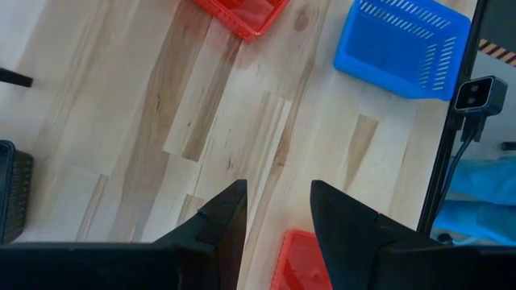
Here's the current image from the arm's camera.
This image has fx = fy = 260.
Forward gap along the approach axis between gripper tips and the black basket at (x=17, y=161)?
A) 6.4 cm
B) 13.4 cm
B
Forward distance along the approach axis, fingertips to the blue basket at (x=400, y=51)?
A) 54.4 cm
B) 17.4 cm
C) 30.8 cm
C
How should I move — left/right, up/down — so the gripper aims at the red basket at (x=301, y=273)?
A) right 4.3 cm, down 21.1 cm
B) left 4.3 cm, up 21.1 cm
C) right 4.3 cm, up 21.1 cm
D) left 4.3 cm, down 21.1 cm
A
From the jaws, how far left or right is the black basket at (x=17, y=161)?
A) right 24.7 cm
B) left 24.7 cm
B
